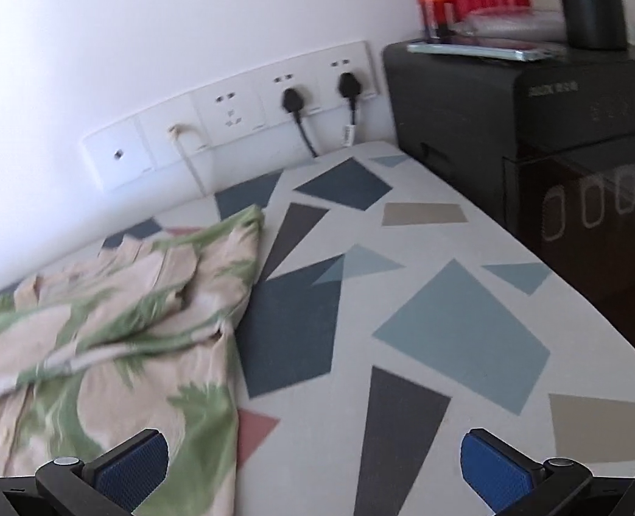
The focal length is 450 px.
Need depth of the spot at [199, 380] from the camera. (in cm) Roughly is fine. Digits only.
34

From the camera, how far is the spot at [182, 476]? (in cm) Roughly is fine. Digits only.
27

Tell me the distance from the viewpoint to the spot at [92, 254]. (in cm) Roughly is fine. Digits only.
64

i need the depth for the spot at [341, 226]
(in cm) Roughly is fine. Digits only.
51

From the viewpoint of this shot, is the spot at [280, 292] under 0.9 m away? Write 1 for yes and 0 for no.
1

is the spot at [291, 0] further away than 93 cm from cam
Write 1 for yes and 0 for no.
0

